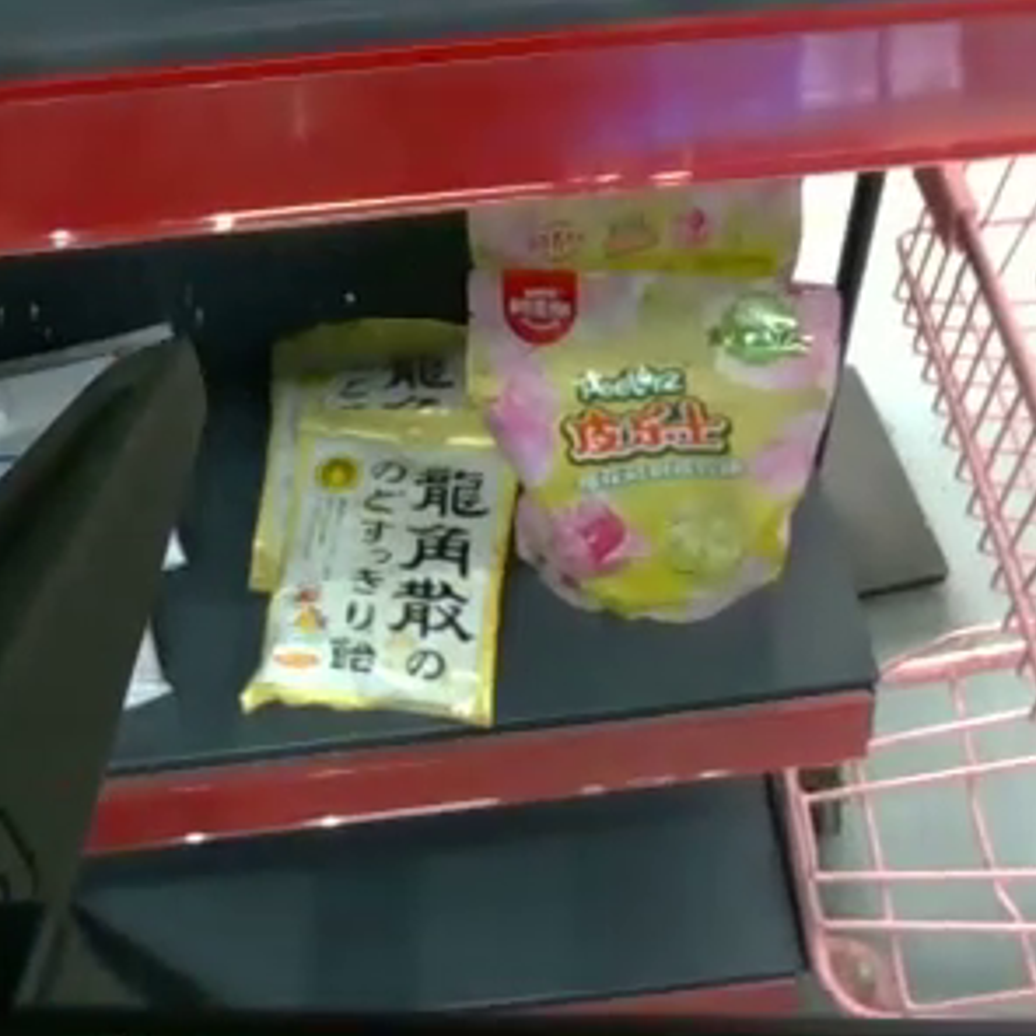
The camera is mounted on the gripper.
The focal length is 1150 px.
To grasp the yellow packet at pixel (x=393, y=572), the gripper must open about 11.9 centimetres.
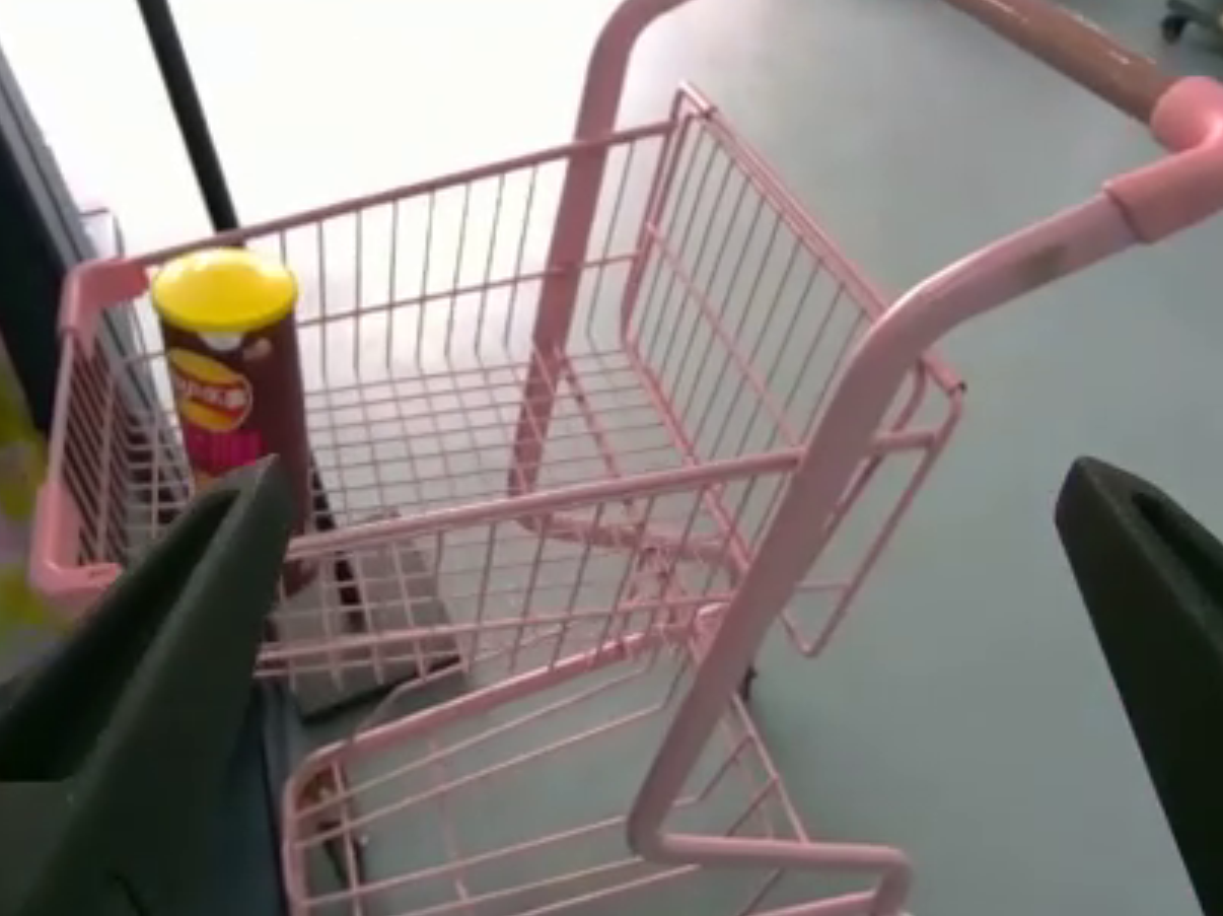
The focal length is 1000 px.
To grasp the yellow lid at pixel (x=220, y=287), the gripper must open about 7.0 centimetres.
